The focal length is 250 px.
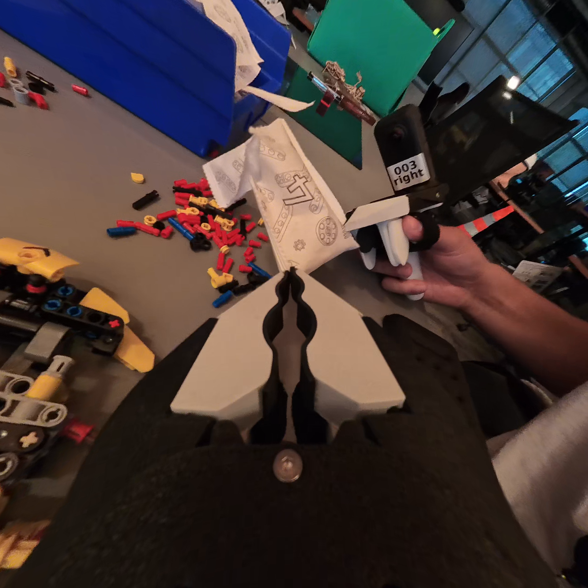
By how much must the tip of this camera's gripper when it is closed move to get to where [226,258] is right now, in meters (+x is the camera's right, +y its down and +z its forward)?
(-0.055, -0.015, 0.049)

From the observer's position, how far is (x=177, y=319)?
0.155 meters

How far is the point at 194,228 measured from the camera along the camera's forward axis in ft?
0.648

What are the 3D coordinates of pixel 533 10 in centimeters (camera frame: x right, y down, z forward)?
(430.2, -508.2, 442.3)

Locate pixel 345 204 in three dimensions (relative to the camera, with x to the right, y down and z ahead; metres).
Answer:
(0.080, -0.138, 0.379)

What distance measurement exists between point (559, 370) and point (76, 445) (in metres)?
0.446

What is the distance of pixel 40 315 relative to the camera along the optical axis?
0.351 feet

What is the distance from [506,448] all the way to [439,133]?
3.918 ft

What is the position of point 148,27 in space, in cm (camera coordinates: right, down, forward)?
(-10.7, -19.7, 18.2)

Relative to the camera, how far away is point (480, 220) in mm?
1827

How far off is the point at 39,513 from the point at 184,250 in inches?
5.84

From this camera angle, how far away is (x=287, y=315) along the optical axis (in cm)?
20.3

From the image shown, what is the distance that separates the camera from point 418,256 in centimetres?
27.2

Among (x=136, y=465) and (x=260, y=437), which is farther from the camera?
(x=260, y=437)

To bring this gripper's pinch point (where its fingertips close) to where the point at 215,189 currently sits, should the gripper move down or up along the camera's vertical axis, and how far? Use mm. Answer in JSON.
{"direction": "up", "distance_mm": 60}

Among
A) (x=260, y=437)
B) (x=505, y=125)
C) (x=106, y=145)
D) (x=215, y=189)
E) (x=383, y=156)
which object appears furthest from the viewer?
(x=505, y=125)

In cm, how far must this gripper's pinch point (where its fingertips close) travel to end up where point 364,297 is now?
14.5

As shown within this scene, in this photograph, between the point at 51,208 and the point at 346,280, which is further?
the point at 346,280

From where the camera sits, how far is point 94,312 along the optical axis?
11.4 cm

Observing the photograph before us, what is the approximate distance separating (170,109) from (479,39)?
772.1 centimetres

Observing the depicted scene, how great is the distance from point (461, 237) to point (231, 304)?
0.749 feet

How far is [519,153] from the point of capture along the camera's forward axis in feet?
2.493

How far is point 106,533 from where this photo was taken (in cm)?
4.1

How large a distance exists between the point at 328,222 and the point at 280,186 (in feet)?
0.128

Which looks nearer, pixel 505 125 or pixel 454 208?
pixel 505 125

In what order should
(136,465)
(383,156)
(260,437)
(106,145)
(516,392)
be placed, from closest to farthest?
1. (136,465)
2. (260,437)
3. (106,145)
4. (383,156)
5. (516,392)

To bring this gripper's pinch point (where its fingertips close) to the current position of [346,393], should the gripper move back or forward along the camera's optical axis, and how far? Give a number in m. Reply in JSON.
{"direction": "back", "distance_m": 0.085}
